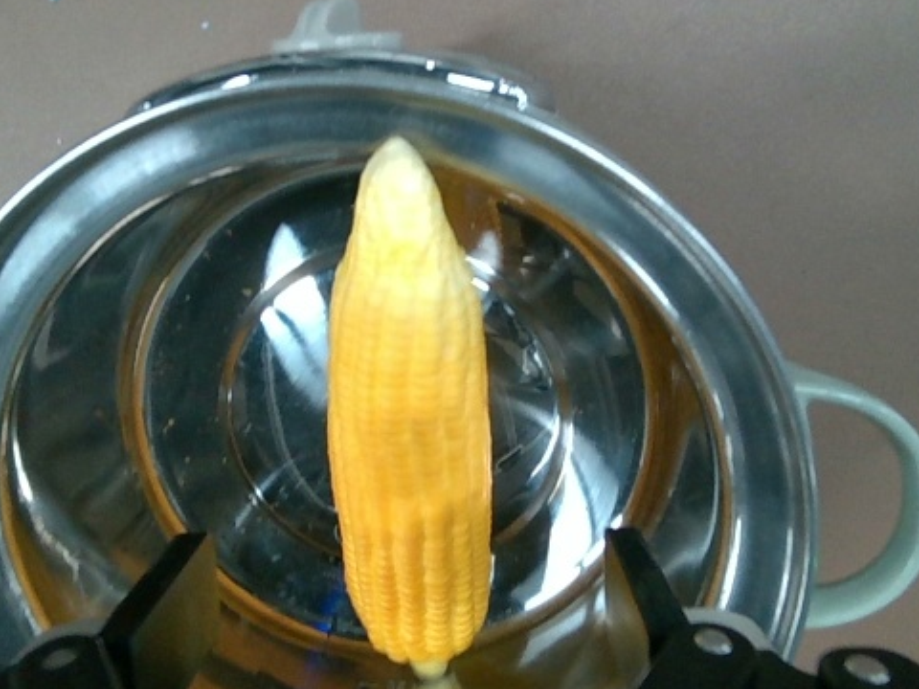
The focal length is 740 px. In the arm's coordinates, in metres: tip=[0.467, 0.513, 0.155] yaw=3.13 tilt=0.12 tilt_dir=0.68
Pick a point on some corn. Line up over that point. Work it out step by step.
Corn: at (406, 429)
Spot straight below the gripper: (425, 501)
Offset right in the image ≈ -0.003 m
Offset up in the image ≈ 0.020 m
Image right, in the arm's axes = (cos(yaw), sin(yaw)) = (cos(3.13), sin(3.13)) = (-1.000, 0.012)
Image up, in the arm's axes = (-sin(yaw), cos(yaw)) = (-0.012, -1.000)
Move = offset right × image right + offset up × image up = -0.003 × (-1.000, 0.012) + 0.020 × (-0.012, -1.000) = (0.003, -0.020) m
Target = tip + move = (0.467, 0.513) + (0.003, -0.020) = (0.470, 0.493) m
Length of the move = √(0.003² + (-0.020)²) = 0.02022 m
Lined up to begin with (within 0.02 m)? 0.02022 ≥ 0.02, so no
